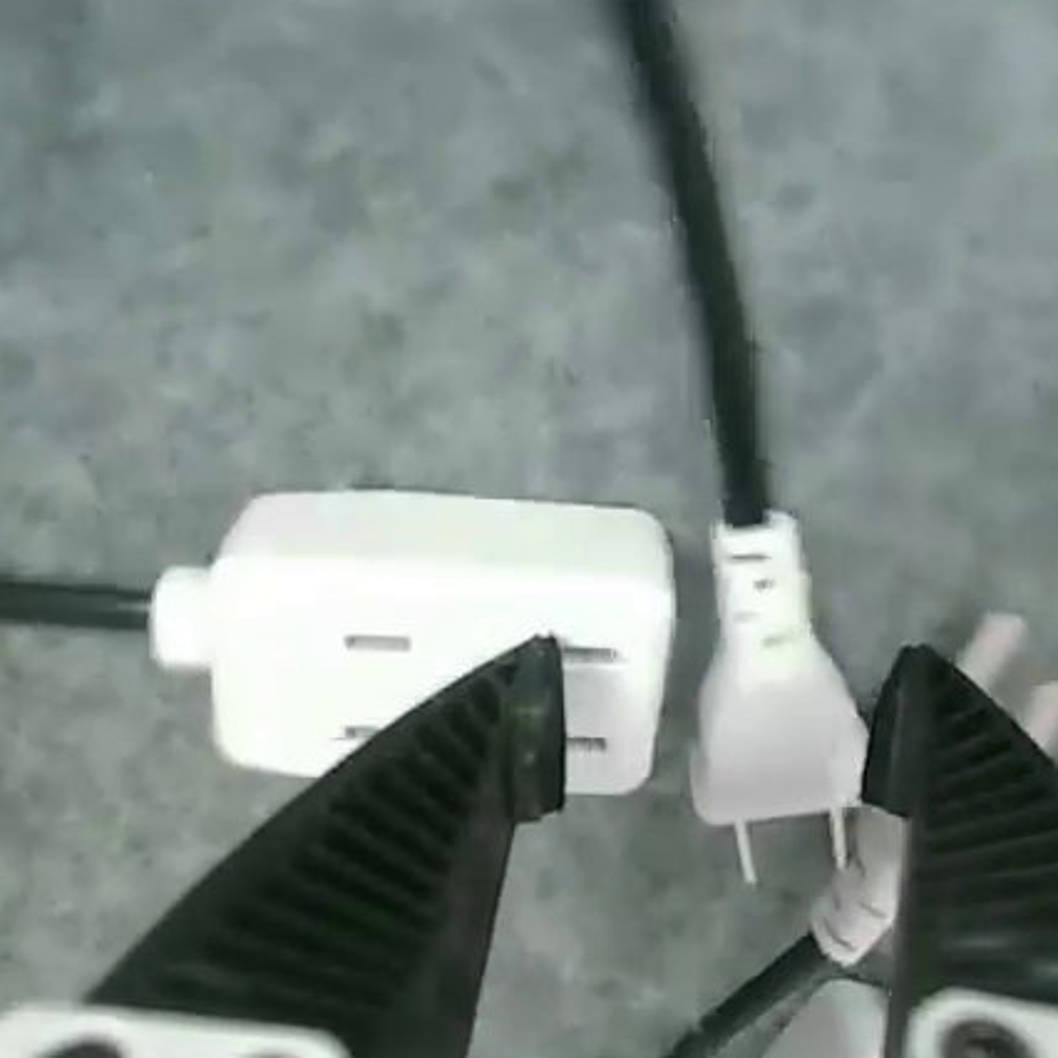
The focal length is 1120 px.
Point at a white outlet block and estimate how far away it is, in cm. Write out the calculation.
Position in the image: (435, 624)
Endpoints: (149, 621), (669, 652)
Size in pixels = sqrt((669 - 149)^2 + (652 - 621)^2) = 521 px
True size: about 6.3 cm
Distance from the camera = focal length * true size / size in pixels = 1120 * 6.3 / 521 = 13.5 cm
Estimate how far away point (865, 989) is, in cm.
18.6
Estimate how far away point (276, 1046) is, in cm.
7.5
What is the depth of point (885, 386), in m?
0.141
